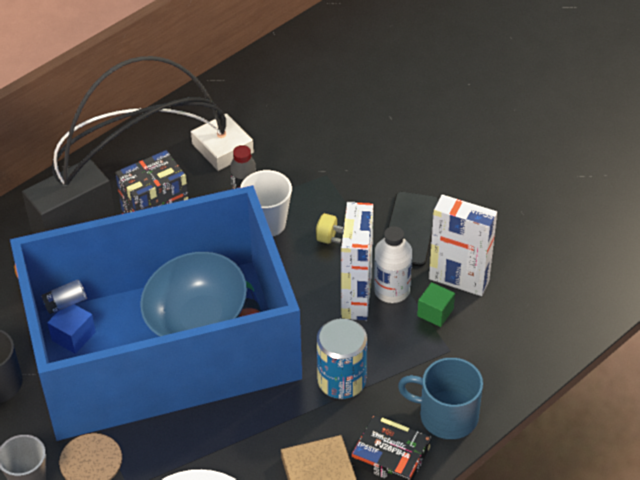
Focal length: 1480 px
> Estimate the true distance between the spot at (175, 277) and the bottle near (392, 266). Give it in m. Tell me briefly.
Estimated: 0.34 m.
> Where along the depth axis is the can near (341, 358), counting from the camera? Give it in m. Tell me briefly.
Close to 2.16 m.
> How far away does the bottle near (392, 266) sit from the point where this was shot? Give it in m. Tell me briefly.
It's about 2.29 m away.
> Give me the range from the camera to the phone near (415, 222). Give it in m. Tell me briefly.
I'd say 2.46 m.
> Compute the depth of the charger near (328, 229) in camera coordinates. Give it in m. Tell me briefly.
Roughly 2.41 m from the viewpoint.
> How far is the spot at (630, 295) from me, looking through this camera? Give it in m. Tell me briefly.
The spot at (630, 295) sits about 2.37 m away.
> From where this photo was taken, how far away is the spot at (370, 275)? Give it in m. Tell me briefly.
The spot at (370, 275) sits about 2.36 m away.
